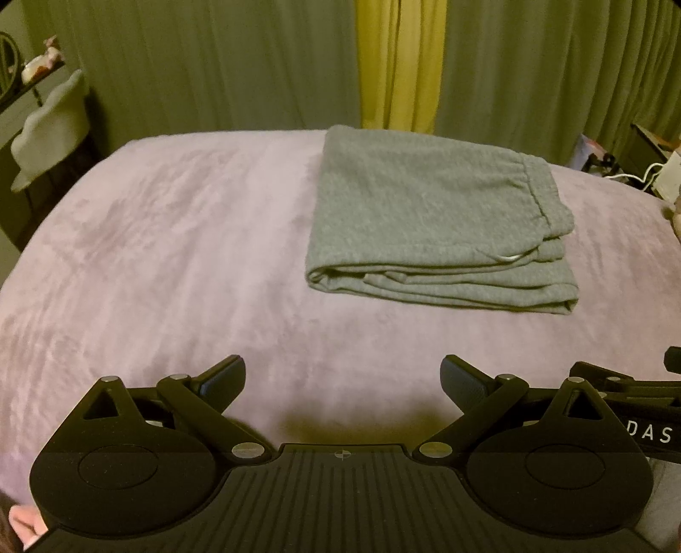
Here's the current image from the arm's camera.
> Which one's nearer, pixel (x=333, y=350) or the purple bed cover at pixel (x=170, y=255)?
pixel (x=333, y=350)
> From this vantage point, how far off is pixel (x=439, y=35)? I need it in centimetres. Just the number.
79.6
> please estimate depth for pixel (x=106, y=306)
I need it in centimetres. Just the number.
35.0
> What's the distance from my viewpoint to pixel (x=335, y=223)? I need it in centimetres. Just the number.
37.3
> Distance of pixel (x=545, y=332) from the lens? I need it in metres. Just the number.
0.325
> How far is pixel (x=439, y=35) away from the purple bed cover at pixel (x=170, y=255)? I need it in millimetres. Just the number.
1080
